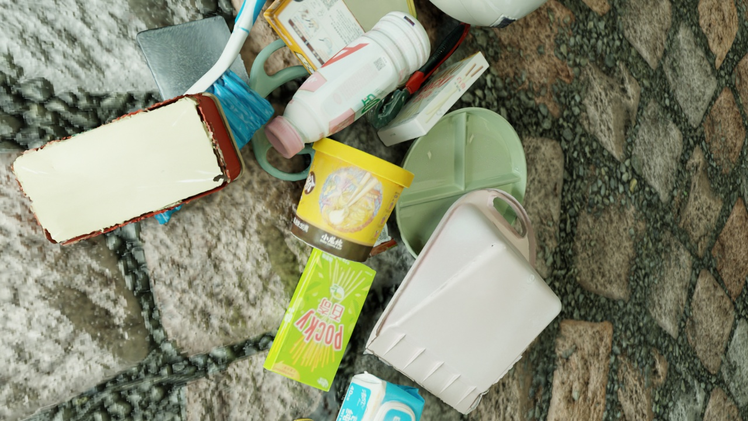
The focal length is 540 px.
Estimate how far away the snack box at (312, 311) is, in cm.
63.9
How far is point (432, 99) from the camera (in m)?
0.697
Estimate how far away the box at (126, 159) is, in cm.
45.6
